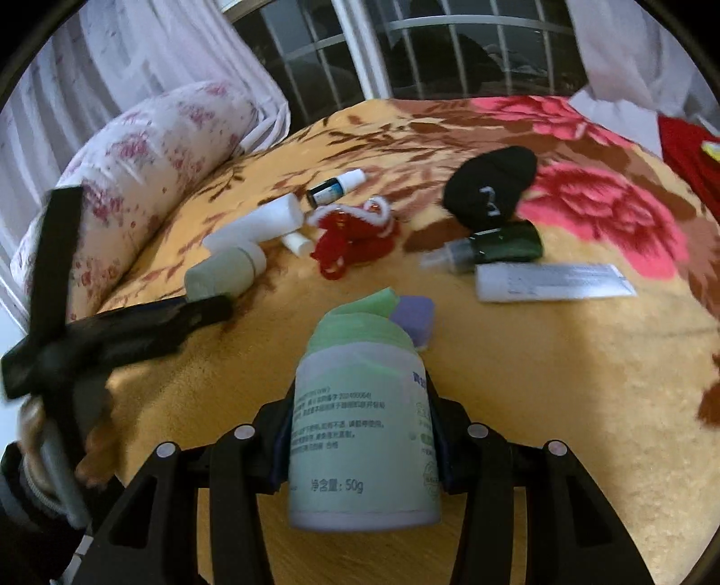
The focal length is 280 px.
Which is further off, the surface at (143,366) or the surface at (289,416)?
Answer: The surface at (143,366), I'd say.
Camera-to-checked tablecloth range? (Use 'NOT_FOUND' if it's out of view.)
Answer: NOT_FOUND
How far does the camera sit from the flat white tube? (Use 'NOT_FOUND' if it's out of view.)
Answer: Roughly 5 inches.
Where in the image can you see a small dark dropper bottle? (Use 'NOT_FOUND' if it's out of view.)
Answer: (335,187)
